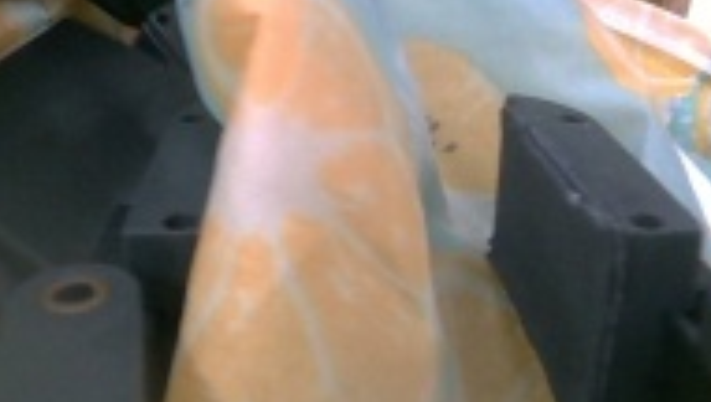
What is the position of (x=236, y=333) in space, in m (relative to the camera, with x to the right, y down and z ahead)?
(-0.010, 0.011, 0.067)

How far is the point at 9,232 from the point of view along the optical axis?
0.126 m

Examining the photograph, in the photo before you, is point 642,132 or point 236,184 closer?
point 236,184

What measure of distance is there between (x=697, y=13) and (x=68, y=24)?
18.4 centimetres

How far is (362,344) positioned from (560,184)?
2.7 cm

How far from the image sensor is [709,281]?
75 millimetres

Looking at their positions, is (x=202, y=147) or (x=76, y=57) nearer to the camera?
(x=202, y=147)

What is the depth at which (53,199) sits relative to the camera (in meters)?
0.132

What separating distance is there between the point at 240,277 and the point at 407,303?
0.016m

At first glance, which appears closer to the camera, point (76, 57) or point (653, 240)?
point (653, 240)

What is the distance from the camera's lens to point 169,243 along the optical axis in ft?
0.242

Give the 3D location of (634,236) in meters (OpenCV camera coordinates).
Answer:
(0.024, 0.003, 0.073)

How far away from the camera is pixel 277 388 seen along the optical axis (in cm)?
6.6

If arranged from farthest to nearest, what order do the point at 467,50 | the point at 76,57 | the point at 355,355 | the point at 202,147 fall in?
the point at 76,57 > the point at 467,50 > the point at 202,147 > the point at 355,355

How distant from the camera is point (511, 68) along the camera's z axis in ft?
0.385

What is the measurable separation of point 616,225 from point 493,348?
2.8cm

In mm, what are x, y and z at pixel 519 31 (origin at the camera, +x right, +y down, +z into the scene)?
(24, -25, 119)

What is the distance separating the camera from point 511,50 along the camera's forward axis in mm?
119

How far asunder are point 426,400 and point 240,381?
1.7 centimetres

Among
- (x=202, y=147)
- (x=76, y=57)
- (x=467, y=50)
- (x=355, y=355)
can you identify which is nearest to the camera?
(x=355, y=355)

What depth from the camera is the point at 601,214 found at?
76 mm

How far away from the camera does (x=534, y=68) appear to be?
11.7cm
